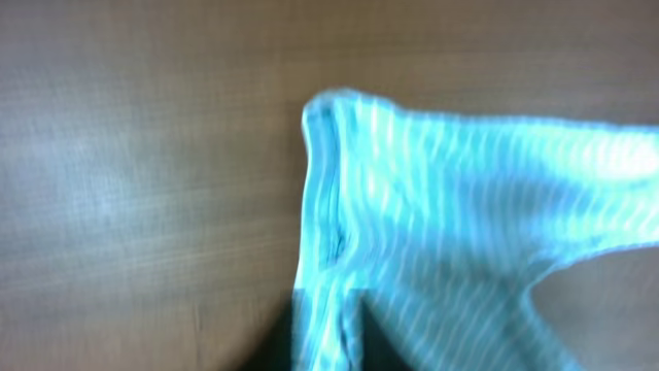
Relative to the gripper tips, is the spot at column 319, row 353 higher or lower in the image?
lower
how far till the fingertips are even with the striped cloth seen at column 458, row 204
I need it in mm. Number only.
122
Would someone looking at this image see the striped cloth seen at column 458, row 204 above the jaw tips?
yes
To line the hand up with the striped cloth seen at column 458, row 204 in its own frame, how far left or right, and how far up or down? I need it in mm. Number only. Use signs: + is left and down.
[-85, 35]
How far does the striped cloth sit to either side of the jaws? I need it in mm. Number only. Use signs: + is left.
-85
